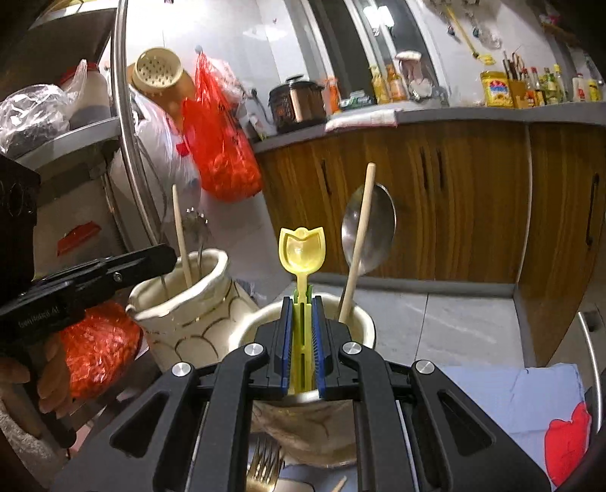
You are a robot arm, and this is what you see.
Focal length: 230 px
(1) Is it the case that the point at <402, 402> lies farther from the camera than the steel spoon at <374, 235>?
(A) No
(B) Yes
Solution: A
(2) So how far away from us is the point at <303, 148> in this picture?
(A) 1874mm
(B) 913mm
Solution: B
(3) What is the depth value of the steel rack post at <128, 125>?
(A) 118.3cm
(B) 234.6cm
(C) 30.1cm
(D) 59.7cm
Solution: C
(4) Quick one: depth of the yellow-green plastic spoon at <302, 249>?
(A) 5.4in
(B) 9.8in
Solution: A
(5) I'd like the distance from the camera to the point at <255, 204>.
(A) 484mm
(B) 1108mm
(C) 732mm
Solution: B
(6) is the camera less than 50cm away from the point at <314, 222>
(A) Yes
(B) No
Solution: B
